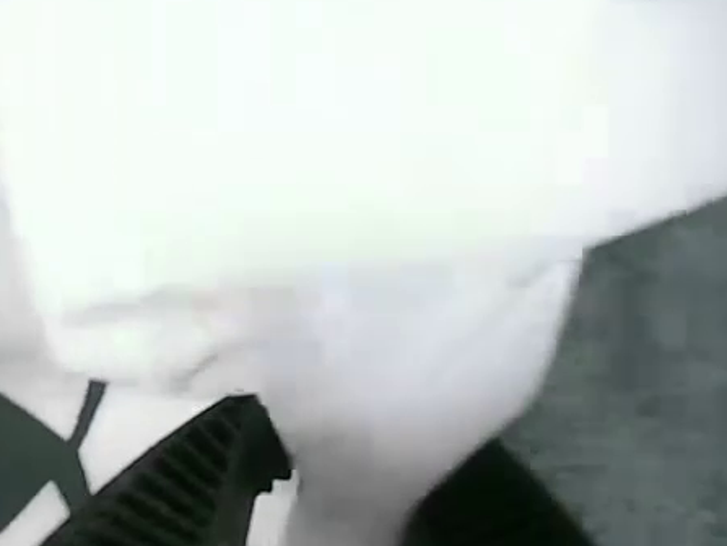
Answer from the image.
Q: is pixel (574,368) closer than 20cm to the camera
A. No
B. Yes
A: B
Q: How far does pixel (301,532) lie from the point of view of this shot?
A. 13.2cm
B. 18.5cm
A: A
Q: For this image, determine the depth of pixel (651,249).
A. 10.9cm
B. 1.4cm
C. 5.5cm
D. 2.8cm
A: A
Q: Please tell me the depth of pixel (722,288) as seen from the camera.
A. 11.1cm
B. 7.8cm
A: A
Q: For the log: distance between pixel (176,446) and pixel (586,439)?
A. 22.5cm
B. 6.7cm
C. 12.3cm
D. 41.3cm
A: B
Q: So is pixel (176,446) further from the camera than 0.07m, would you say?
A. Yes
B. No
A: A
